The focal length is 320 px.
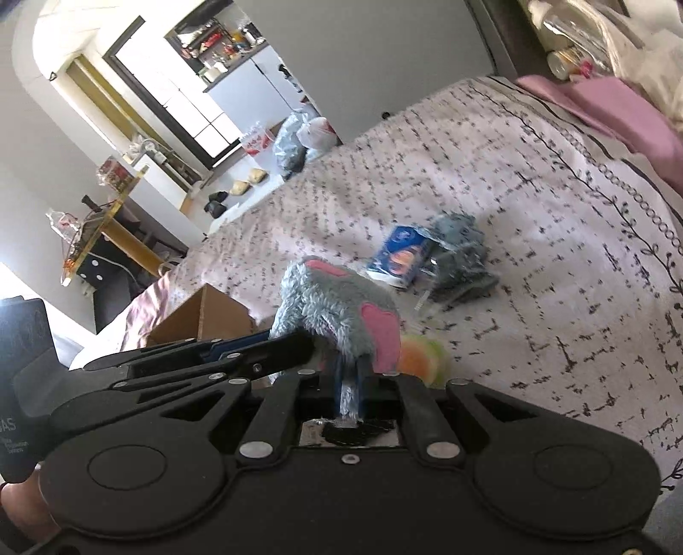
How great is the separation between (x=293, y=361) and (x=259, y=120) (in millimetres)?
2754

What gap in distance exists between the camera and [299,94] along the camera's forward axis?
228.8 cm

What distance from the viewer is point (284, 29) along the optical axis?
1.053 metres

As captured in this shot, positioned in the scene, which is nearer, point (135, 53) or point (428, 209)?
point (428, 209)

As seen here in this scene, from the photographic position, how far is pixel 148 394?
108mm

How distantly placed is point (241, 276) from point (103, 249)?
1253mm

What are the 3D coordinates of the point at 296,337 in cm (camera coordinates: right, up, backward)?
(-2.8, -2.9, -16.8)

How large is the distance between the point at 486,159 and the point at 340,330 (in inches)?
13.30

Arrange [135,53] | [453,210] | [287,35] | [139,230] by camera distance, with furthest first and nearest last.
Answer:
[135,53] → [139,230] → [287,35] → [453,210]

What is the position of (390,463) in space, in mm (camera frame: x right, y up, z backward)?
(8, -35, -54)

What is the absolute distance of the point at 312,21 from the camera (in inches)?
41.15

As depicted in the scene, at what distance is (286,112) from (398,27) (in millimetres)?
1522

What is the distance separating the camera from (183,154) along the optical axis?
2843mm

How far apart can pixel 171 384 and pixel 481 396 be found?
0.386ft

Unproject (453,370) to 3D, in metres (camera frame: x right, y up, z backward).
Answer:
(0.087, -0.073, -0.251)

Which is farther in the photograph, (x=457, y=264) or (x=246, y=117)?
(x=246, y=117)

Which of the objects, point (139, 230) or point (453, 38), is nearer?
point (453, 38)

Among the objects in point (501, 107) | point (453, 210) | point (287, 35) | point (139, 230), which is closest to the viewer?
point (453, 210)

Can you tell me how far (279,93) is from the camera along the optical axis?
2.263 metres

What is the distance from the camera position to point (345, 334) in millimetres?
157

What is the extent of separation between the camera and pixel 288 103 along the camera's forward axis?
2338 millimetres

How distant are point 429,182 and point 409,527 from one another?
1.424ft

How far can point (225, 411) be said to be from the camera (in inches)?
2.76
